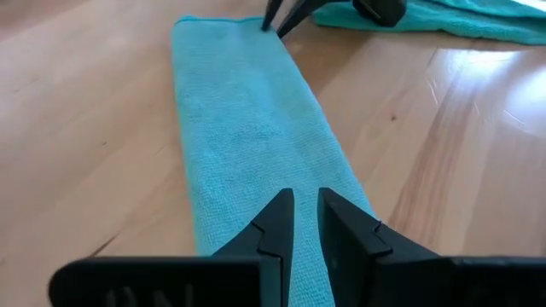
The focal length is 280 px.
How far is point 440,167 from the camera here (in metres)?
0.21

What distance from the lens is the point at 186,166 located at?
0.19m

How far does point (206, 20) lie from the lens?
0.28 m

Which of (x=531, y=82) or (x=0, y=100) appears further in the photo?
(x=531, y=82)

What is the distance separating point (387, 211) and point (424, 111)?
109 millimetres

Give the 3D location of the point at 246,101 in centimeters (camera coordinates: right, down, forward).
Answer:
(-2.4, -4.5, 22.5)

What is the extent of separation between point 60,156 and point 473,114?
333mm

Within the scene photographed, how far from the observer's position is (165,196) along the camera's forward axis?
0.18 metres

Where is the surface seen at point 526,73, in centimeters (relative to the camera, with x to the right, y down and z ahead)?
(25.5, -8.4, 27.7)

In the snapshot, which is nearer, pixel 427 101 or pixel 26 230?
pixel 26 230

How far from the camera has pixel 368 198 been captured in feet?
0.62

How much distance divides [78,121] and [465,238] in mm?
291

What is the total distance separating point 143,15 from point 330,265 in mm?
325

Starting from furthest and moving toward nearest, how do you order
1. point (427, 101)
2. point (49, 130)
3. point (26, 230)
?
point (427, 101)
point (49, 130)
point (26, 230)

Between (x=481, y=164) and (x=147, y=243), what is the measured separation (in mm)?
246

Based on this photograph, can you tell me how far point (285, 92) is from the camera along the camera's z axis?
232mm

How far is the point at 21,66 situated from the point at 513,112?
44.2 centimetres

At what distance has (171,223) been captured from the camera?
17.2 centimetres

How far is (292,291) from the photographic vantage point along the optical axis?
0.15m

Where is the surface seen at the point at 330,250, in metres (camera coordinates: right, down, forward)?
(0.017, 0.029, 0.085)

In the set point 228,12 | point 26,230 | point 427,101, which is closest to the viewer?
point 26,230

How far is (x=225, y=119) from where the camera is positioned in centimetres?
21.3
